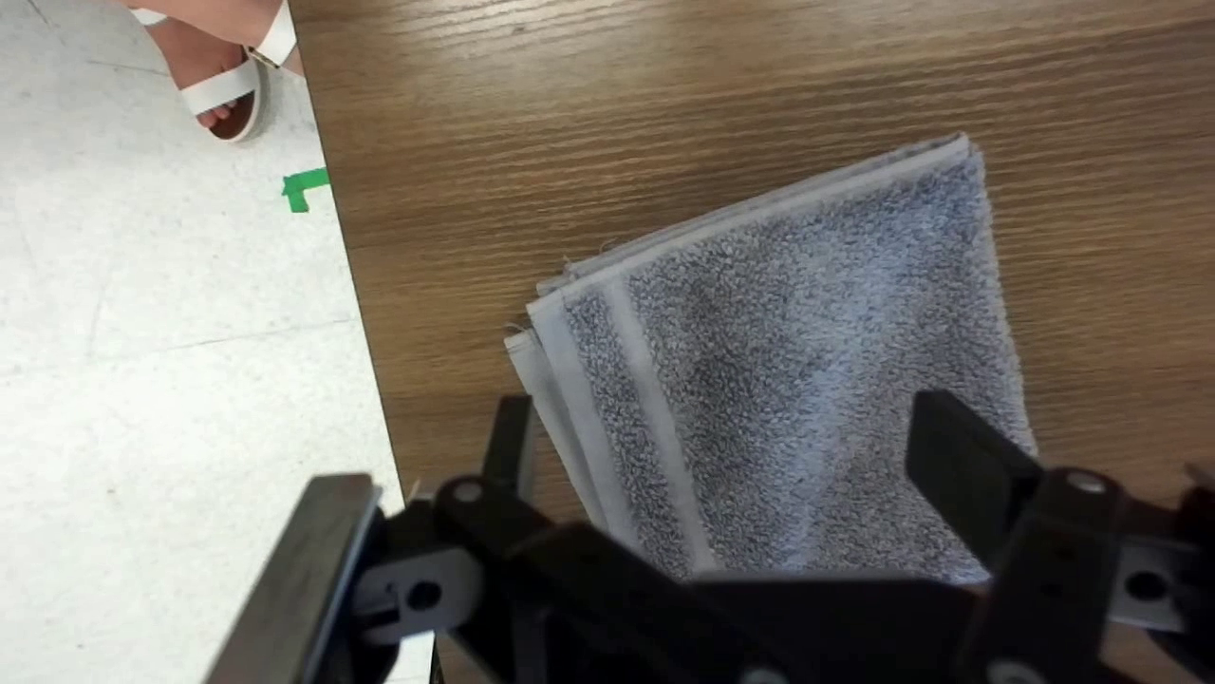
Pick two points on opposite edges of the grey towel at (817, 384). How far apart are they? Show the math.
Real span ≈ 19.1 cm
Edge pixels: (553, 433), (1013, 349)
Apparent span = sqrt((1013 - 553)^2 + (433 - 349)^2) = 468 px
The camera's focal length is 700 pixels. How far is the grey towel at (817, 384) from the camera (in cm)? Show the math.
Depth = focal length * real span / apparent span = 700 * 19.1 / 468 = 28.6 cm
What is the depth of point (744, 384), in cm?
28.3
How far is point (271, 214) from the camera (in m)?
0.991
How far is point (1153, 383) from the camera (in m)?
0.292
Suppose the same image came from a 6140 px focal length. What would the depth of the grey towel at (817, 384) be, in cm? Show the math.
Depth = focal length * real span / apparent span = 6140 * 19.1 / 468 = 250.6 cm
